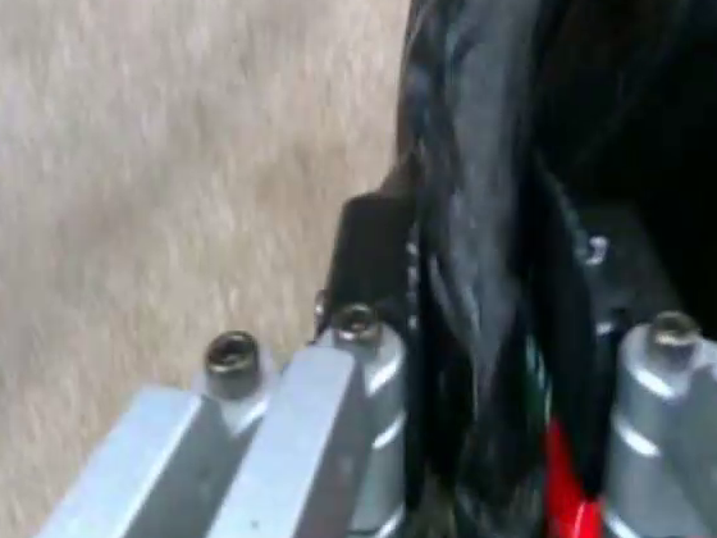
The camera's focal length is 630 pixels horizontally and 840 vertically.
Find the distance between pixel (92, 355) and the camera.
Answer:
It's about 34.6 cm away.
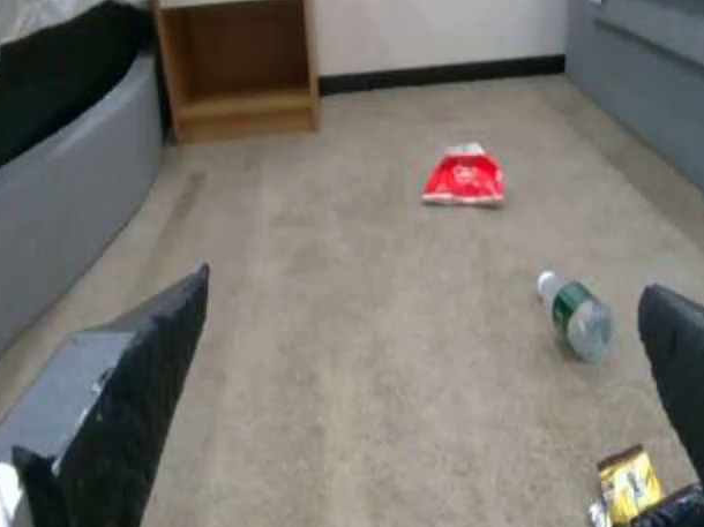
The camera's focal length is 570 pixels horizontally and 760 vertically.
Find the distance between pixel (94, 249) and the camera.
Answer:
It's about 106.6 cm away.
